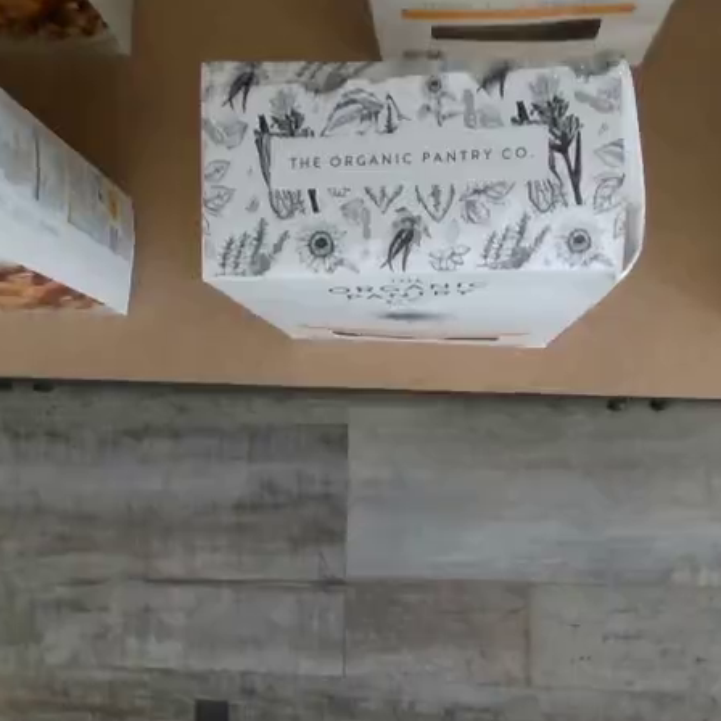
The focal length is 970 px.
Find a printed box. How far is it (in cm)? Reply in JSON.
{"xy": [385, 200], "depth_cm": 26.8}
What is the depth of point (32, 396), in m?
0.55
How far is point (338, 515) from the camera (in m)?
0.52
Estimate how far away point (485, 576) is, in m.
0.51
